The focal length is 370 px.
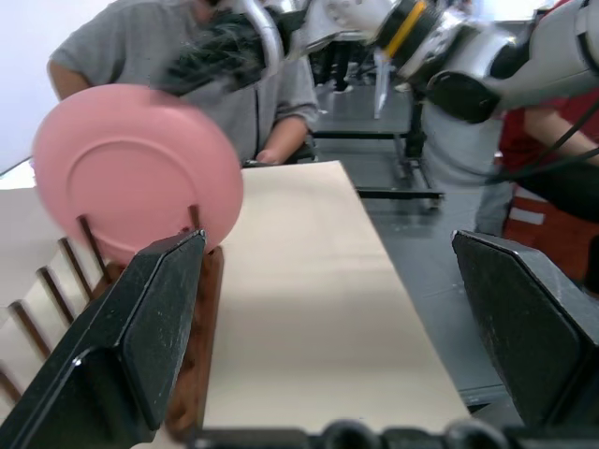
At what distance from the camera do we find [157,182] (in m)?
0.332

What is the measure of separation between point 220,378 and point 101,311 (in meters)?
0.255

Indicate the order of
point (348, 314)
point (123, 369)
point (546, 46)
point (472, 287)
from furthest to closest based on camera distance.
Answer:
point (348, 314) > point (546, 46) > point (472, 287) > point (123, 369)

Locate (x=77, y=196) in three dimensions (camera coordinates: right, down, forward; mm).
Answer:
(-204, -27, 335)

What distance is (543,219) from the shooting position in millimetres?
1180

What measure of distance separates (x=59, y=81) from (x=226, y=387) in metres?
0.914

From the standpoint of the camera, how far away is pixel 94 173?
32.5 centimetres

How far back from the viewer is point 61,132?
0.306m

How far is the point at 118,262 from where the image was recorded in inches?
14.85

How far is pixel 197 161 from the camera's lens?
0.323 metres

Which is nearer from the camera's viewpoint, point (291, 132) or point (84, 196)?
point (84, 196)

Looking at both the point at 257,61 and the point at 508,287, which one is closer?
the point at 508,287

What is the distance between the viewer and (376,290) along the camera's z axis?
37.4 centimetres

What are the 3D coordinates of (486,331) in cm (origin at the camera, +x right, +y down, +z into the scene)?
(4.4, 2.5, 8.6)

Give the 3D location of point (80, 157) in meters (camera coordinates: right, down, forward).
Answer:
(-0.189, -0.059, 0.316)

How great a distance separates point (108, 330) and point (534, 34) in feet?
1.120

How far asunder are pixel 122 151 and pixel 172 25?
2.078ft

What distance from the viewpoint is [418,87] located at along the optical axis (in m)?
0.344

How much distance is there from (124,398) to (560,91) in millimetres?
338

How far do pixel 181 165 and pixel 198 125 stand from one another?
3.8 cm

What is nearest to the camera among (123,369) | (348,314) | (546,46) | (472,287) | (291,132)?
(123,369)

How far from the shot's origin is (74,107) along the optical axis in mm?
296

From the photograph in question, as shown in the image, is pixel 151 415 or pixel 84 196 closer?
pixel 151 415
